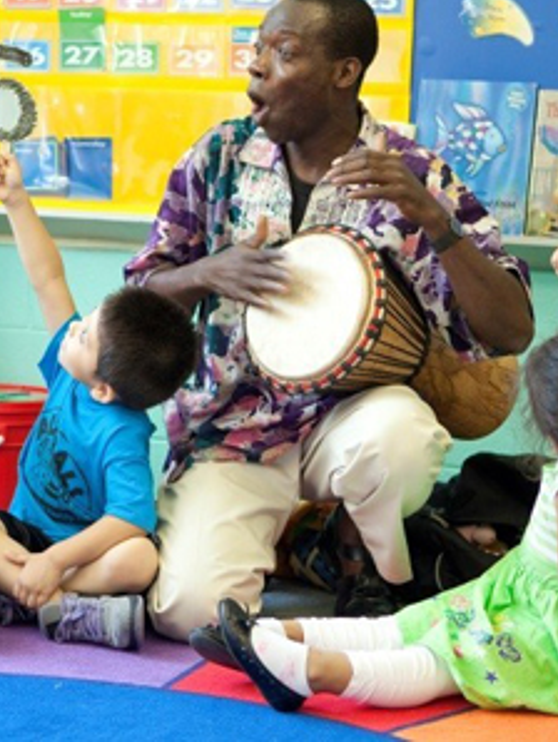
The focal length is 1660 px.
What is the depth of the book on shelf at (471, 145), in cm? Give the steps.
Edge pixels: (505, 82), (505, 235)
Actual size ≈ 35.7 cm
Size in pixels = 235 − 82 = 153 px
Depth = focal length × actual size / size in pixels = 1660 × 35.7 / 153 = 387.3 cm
